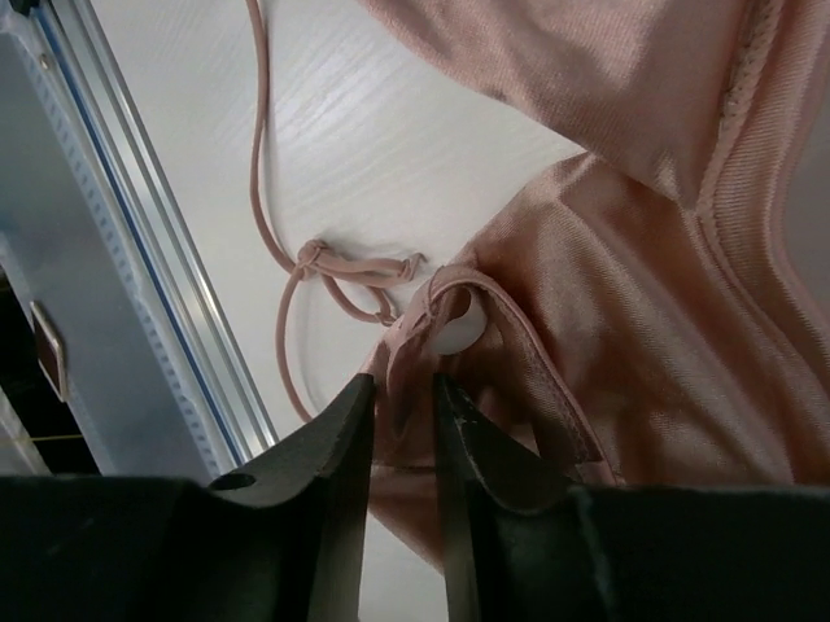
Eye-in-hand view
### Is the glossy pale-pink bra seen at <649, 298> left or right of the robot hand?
Right.

